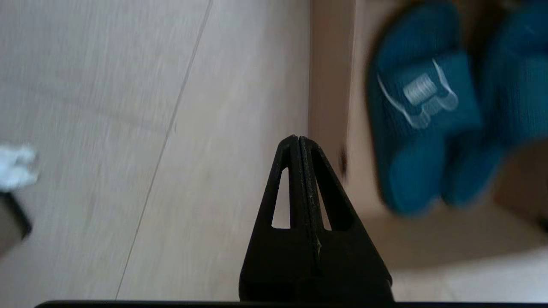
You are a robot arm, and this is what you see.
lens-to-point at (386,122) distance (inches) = 12.3
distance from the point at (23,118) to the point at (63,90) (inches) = 2.4
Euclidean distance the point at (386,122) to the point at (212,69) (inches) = 8.9
